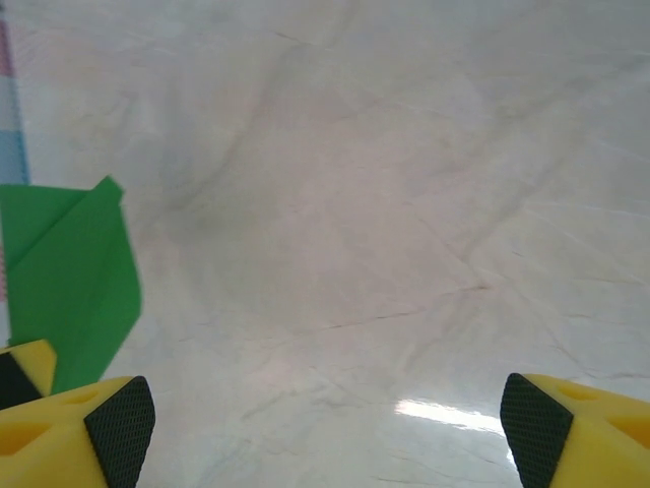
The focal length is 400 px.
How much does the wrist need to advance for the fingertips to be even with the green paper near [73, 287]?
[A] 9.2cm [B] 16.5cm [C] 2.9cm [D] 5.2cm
[B]
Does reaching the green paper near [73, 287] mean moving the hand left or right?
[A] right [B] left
[B]
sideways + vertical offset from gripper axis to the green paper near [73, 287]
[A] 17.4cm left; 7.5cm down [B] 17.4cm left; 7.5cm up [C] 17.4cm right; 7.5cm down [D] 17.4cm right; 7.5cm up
[A]
